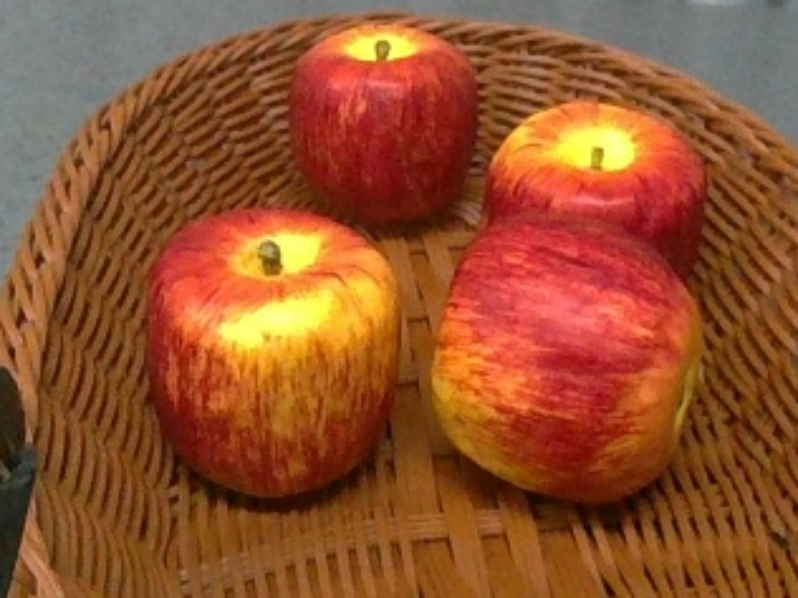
The camera sees the apple at pixel column 273, row 306 at a depth of 23.9 cm.
The span of the apple at pixel column 273, row 306 from edge to edge is 6.2 cm.
